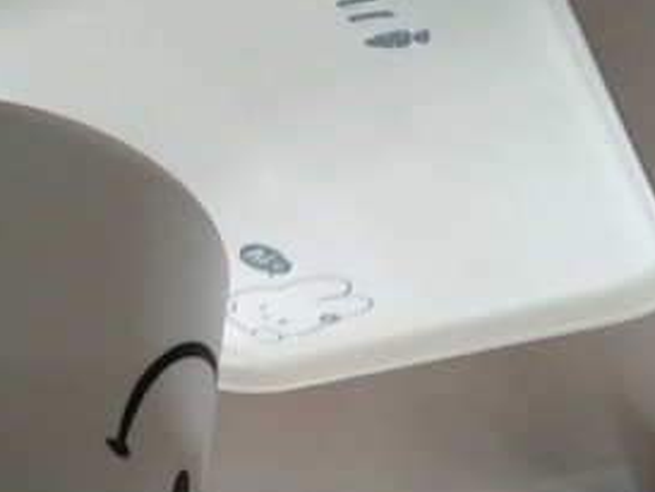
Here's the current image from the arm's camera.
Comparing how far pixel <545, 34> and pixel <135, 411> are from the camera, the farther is pixel <545, 34>.
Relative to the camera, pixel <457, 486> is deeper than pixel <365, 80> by 411 mm.
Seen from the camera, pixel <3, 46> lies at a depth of 246 mm.
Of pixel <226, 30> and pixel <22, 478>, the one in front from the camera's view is pixel <22, 478>.
